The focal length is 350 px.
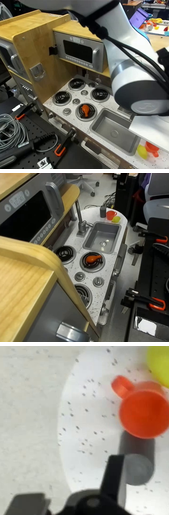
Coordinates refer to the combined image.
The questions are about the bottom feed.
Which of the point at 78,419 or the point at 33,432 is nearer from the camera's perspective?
the point at 78,419

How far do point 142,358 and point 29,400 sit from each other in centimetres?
71.9

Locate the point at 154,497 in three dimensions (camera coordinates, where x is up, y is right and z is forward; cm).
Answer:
(-9.1, 9.3, 46.0)

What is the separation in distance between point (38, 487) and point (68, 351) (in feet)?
1.586

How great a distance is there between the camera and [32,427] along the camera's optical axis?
110.4 cm

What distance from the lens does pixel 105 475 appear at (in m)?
0.136

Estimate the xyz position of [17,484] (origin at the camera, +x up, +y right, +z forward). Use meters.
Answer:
(-0.176, -0.211, 1.219)

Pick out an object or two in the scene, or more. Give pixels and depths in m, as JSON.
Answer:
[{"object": "table", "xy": [92, 416], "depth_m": 0.422}, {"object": "red cup", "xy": [146, 415], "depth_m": 0.367}, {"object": "gray cylinder", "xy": [138, 469], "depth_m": 0.368}]

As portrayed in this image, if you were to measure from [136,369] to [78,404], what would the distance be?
0.082 metres

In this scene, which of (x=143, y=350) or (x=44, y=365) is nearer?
(x=143, y=350)

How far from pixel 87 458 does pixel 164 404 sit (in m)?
0.140

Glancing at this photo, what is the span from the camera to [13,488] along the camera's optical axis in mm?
1231

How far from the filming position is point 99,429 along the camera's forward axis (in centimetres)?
42.8

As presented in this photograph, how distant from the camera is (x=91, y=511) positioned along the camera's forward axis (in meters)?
0.111

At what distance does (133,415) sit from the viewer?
37.2 centimetres

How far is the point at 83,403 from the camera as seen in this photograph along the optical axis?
1.364 ft

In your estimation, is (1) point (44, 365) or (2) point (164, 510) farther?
(1) point (44, 365)

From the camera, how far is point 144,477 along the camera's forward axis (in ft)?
1.214
